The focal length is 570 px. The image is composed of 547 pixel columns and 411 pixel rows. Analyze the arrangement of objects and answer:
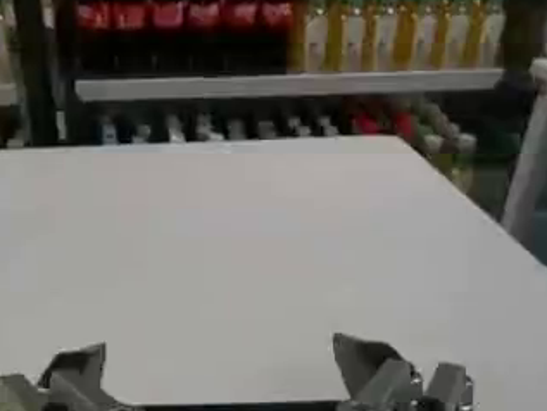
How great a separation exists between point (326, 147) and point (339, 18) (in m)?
0.556

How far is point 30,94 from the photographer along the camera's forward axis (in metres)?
0.988

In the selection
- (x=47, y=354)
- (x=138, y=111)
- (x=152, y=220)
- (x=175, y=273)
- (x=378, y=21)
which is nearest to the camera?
(x=47, y=354)

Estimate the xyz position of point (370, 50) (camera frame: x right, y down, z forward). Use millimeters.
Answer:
(191, -311, 1199)

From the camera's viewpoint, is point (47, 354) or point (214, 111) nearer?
point (47, 354)

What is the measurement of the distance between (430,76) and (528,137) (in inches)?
8.76

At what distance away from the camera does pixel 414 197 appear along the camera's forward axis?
584mm

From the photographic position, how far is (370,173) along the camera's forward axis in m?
0.629

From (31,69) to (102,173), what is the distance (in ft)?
1.643

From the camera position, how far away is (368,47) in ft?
3.922

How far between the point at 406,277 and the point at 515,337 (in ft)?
0.292

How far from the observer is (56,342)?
1.174 ft

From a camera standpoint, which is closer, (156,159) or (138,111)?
(156,159)

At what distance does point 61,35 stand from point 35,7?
0.411 feet

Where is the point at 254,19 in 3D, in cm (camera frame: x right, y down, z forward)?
(-4.0, -35.8, 112.6)

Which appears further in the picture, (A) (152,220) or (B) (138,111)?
(B) (138,111)

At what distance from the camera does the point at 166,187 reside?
1.870ft

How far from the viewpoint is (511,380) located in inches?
14.30

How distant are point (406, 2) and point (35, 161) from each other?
0.853 m

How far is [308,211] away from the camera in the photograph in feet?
1.796

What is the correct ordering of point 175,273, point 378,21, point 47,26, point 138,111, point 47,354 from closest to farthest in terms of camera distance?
point 47,354, point 175,273, point 47,26, point 378,21, point 138,111

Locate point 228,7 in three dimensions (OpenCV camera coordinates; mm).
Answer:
(-89, -378, 1111)

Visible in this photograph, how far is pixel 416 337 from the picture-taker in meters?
0.394
